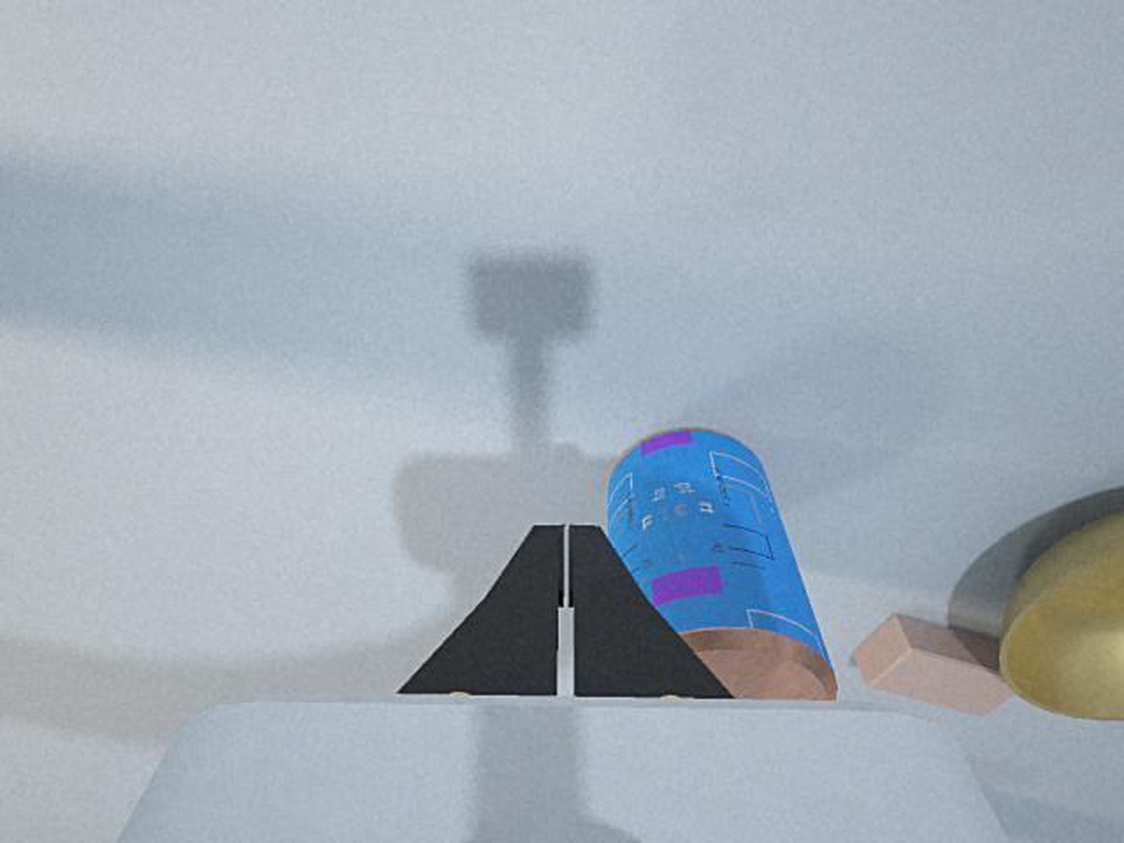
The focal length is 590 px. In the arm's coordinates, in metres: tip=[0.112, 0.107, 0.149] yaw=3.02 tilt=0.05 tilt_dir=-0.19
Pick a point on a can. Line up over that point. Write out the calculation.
Can: pixel (719, 562)
Spot straight below the gripper: (580, 347)
Gap right in the picture ≈ 0.049 m
Gap up in the picture ≈ -0.036 m
Picture right, in the arm's axes = (cos(yaw), sin(yaw)) = (cos(3.02), sin(3.02)) = (-0.993, 0.121)
Picture up, in the arm's axes = (-sin(yaw), cos(yaw)) = (-0.121, -0.993)
Move = gap right · picture right + gap up · picture up = 0.049 · (-0.993, 0.121) + (-0.036) · (-0.121, -0.993) = (-0.044, 0.042) m
Goal = tip + move = (0.112, 0.107) + (-0.044, 0.042) = (0.068, 0.149) m
Length of the move = √((-0.044)² + 0.042²) = 0.061 m
Lined up to begin with (within 0.02 m)? 0.061 ≥ 0.02, so no
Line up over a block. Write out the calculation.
Block: pixel (933, 666)
Spot straight below the gripper: (580, 347)
Gap right in the picture ≈ 0.190 m
Gap up in the picture ≈ -0.170 m
Picture right, in the arm's axes = (cos(yaw), sin(yaw)) = (cos(3.02), sin(3.02)) = (-0.993, 0.121)
Picture up, in the arm's axes = (-sin(yaw), cos(yaw)) = (-0.121, -0.993)
Move = gap right · picture right + gap up · picture up = 0.190 · (-0.993, 0.121) + (-0.170) · (-0.121, -0.993) = (-0.168, 0.192) m
Goal = tip + move = (0.112, 0.107) + (-0.168, 0.192) = (-0.056, 0.299) m
Length of the move = √((-0.168)² + 0.192²) = 0.255 m
Lined up to begin with (within 0.02 m)? 0.255 ≥ 0.02, so no
